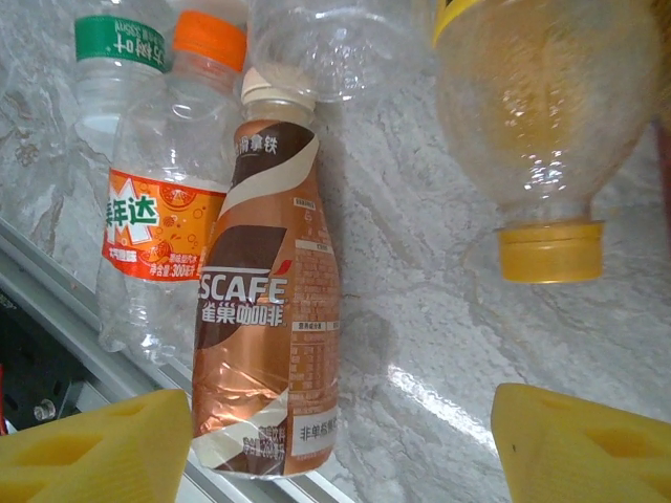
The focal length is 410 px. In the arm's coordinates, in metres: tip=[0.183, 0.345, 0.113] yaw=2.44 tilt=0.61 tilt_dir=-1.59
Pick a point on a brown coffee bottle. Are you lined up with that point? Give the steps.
Brown coffee bottle: at (267, 335)
Going straight down, the gripper lands at: (426, 334)
Offset right in the picture ~ -0.045 m
Offset up in the picture ~ 0.007 m
Picture right, in the arm's axes = (cos(yaw), sin(yaw)) = (cos(2.44), sin(2.44)) = (-0.764, 0.645)
Picture up, in the arm's axes = (-sin(yaw), cos(yaw)) = (-0.645, -0.764)
Move = offset right * picture right + offset up * picture up = -0.045 * (-0.764, 0.645) + 0.007 * (-0.645, -0.764) = (0.030, -0.034) m
New position = tip + move = (0.183, 0.345) + (0.030, -0.034) = (0.213, 0.311) m
Length of the move = sqrt(0.030**2 + (-0.034)**2) = 0.045 m
Lined up (within 0.02 m)? 0.045 >= 0.02, so no
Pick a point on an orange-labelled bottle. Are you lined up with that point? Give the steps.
Orange-labelled bottle: at (147, 226)
Going straight down, the gripper lands at: (426, 334)
Offset right in the picture ~ -0.099 m
Offset up in the picture ~ 0.049 m
Picture right, in the arm's axes = (cos(yaw), sin(yaw)) = (cos(2.44), sin(2.44)) = (-0.764, 0.645)
Picture up, in the arm's axes = (-sin(yaw), cos(yaw)) = (-0.645, -0.764)
Move = offset right * picture right + offset up * picture up = -0.099 * (-0.764, 0.645) + 0.049 * (-0.645, -0.764) = (0.044, -0.101) m
New position = tip + move = (0.183, 0.345) + (0.044, -0.101) = (0.227, 0.244) m
Length of the move = sqrt(0.044**2 + (-0.101)**2) = 0.110 m
Lined up (within 0.02 m)? 0.110 >= 0.02, so no
